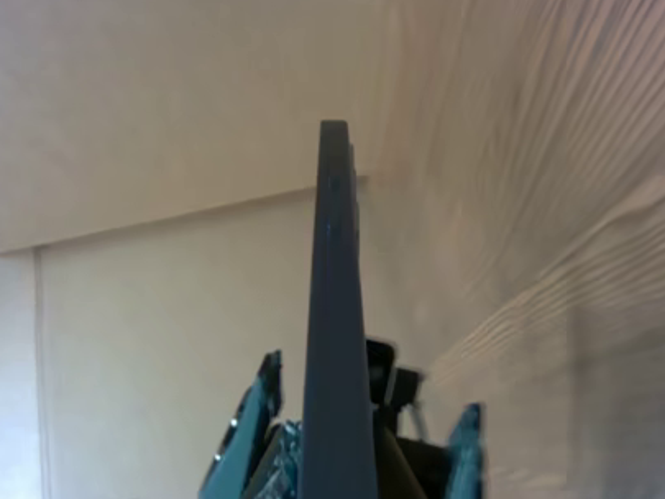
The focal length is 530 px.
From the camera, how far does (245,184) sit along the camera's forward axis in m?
0.956

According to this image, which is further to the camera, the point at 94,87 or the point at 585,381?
the point at 94,87

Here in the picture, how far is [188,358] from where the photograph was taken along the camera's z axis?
968 millimetres

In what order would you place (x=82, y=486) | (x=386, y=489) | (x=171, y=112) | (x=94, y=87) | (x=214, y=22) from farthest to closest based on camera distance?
1. (x=82, y=486)
2. (x=171, y=112)
3. (x=94, y=87)
4. (x=214, y=22)
5. (x=386, y=489)

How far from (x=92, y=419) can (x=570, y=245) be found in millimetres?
860

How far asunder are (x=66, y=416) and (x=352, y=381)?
1006 millimetres

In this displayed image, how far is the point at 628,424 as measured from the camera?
0.346 metres

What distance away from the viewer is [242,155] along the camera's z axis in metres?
0.857

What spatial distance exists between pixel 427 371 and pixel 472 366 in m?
0.252

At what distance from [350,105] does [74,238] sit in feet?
2.043

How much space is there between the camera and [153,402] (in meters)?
0.938

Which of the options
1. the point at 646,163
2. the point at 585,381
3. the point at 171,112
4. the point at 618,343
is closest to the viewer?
the point at 646,163

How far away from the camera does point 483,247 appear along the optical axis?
51.8 cm

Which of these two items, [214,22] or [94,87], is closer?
[214,22]

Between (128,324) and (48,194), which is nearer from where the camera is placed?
(48,194)

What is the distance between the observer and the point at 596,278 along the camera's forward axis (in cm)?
34.1

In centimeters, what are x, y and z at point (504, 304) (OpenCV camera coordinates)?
(16.5, 5.3, 50.2)

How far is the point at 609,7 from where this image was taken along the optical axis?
27.1 cm

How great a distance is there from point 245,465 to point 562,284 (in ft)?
0.867

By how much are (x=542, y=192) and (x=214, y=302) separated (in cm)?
74.3

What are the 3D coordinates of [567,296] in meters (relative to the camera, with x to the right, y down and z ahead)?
(0.173, 0.034, 0.384)

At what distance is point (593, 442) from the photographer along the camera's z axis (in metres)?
0.399

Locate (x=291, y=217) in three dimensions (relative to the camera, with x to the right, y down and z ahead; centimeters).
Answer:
(-8.1, -6.4, 108.0)
